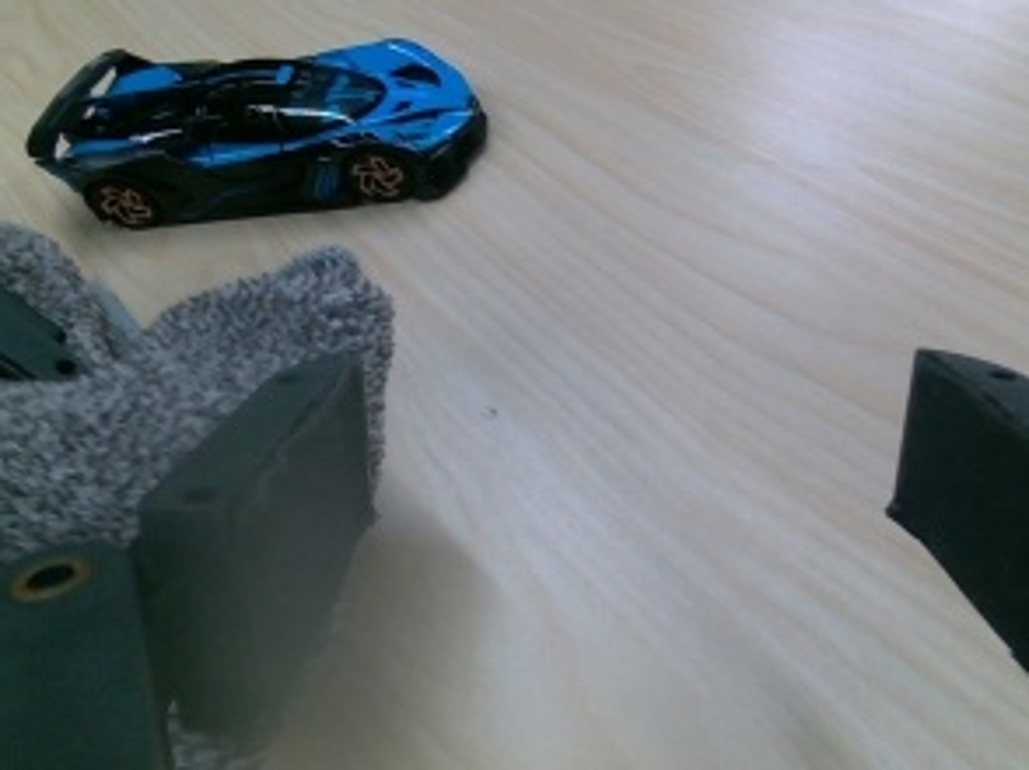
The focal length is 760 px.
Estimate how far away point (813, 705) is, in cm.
14.4
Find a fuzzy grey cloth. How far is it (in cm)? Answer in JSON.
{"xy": [57, 446], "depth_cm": 11.3}
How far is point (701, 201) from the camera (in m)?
0.24
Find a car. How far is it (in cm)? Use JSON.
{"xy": [187, 141], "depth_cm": 25.1}
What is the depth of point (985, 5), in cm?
29.4
